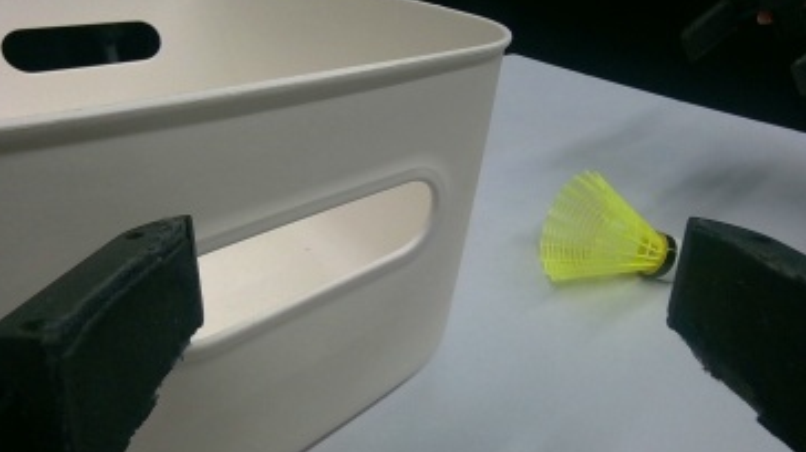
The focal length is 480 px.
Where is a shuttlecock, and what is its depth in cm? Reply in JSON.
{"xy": [601, 233], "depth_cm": 26.9}
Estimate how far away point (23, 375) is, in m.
0.052
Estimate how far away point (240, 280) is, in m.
0.266
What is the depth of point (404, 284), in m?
0.173
